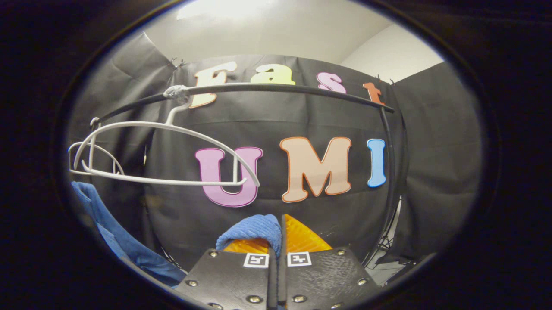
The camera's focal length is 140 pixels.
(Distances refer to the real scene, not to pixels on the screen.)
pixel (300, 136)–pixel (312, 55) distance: 145 centimeters
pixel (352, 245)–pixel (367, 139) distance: 70 centimeters
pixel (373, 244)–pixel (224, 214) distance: 97 centimeters
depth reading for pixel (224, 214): 52 centimeters
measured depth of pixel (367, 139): 65 centimeters
